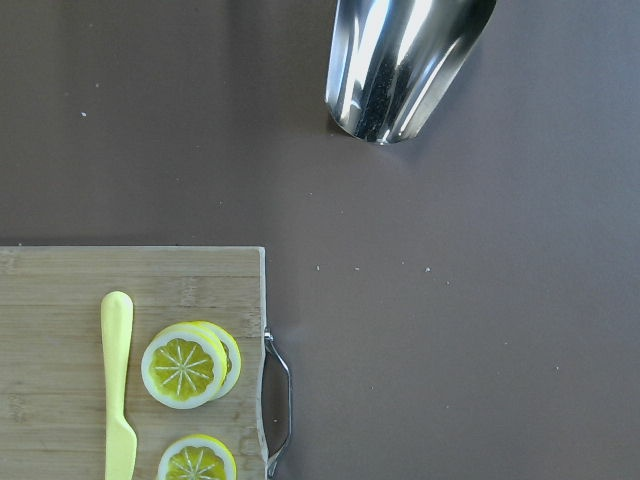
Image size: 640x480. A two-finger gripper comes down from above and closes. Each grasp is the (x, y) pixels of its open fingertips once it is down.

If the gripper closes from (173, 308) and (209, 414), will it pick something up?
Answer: Yes

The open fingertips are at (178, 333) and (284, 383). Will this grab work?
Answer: No

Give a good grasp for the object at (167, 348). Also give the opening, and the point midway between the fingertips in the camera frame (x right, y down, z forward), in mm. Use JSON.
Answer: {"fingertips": [[146, 324], [238, 403]], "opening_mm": 88, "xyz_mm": [-93, 91, 335]}

